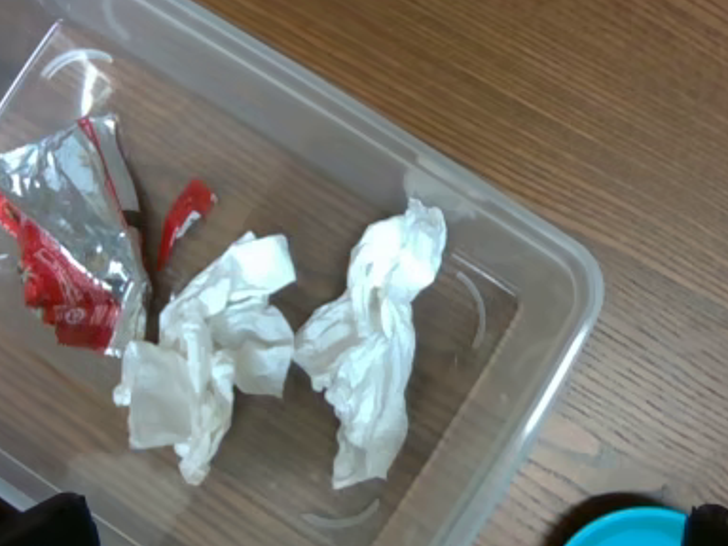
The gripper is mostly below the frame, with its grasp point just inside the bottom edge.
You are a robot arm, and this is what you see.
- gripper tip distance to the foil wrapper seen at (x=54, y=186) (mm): 290
